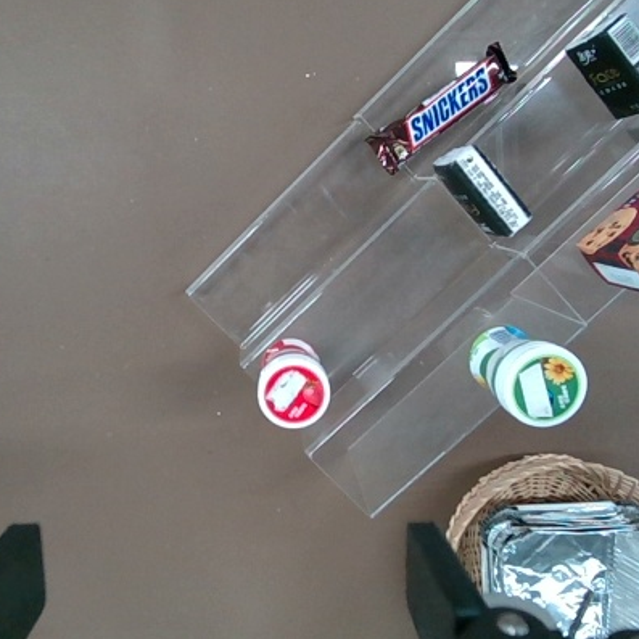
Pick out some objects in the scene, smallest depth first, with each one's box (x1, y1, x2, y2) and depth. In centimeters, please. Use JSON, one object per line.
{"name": "chocolate bar", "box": [435, 146, 531, 237], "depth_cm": 44.5}
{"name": "chocolate bar", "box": [365, 43, 517, 174], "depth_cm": 51.4}

